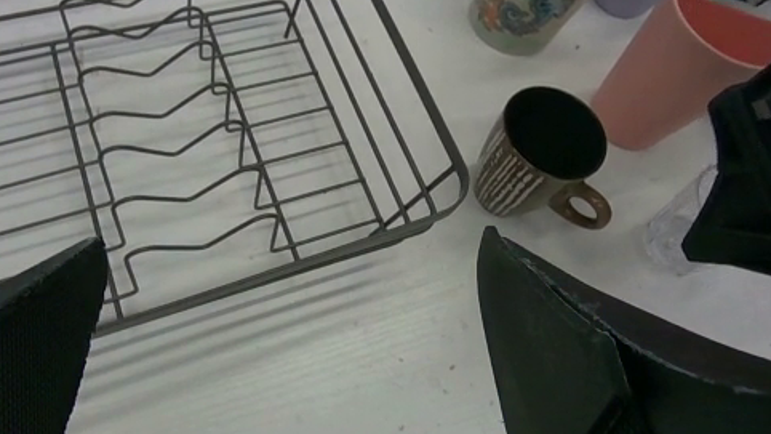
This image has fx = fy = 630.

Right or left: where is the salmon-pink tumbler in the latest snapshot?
Right
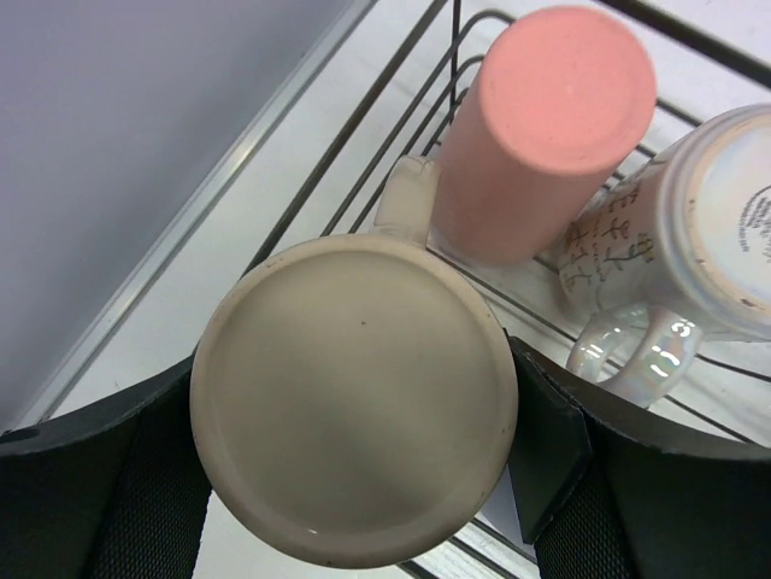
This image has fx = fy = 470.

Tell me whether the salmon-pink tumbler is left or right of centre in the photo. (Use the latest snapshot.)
Right
